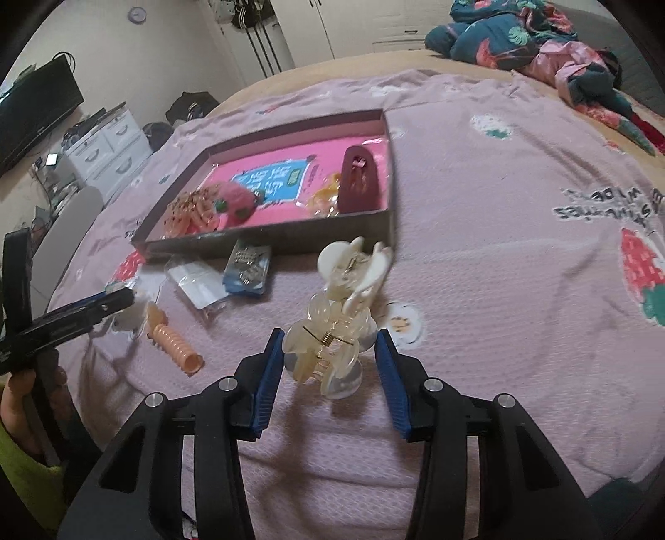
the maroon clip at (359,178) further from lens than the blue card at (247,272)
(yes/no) Yes.
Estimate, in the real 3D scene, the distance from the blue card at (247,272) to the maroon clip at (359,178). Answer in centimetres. 12.6 cm.
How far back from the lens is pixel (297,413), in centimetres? 12.9 cm.
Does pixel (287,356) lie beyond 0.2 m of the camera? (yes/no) No.
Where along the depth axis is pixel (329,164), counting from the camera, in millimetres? 285 mm.
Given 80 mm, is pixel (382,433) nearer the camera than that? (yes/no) No.
